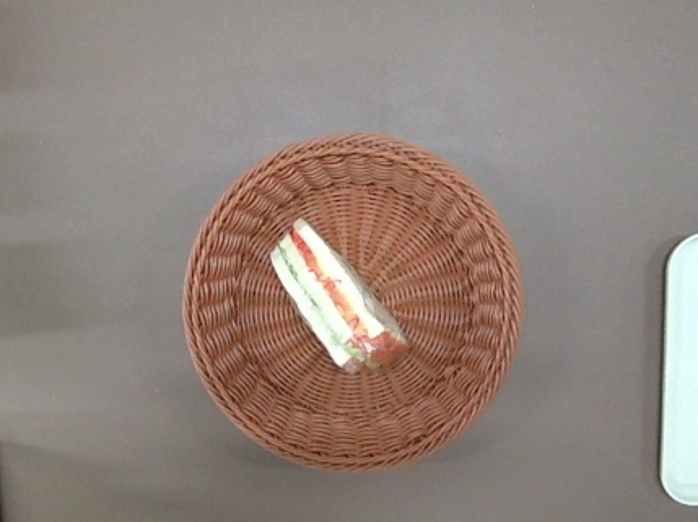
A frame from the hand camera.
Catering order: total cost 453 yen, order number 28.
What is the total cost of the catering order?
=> The total cost of the catering order is 453 yen.
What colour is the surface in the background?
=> Grey
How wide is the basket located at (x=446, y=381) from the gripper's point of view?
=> about 11.5 inches
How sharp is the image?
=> Slightly soft and low resolution
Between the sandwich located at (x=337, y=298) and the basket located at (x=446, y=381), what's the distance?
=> about 6.0 inches
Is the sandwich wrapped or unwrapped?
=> Wrapped in clear plastic
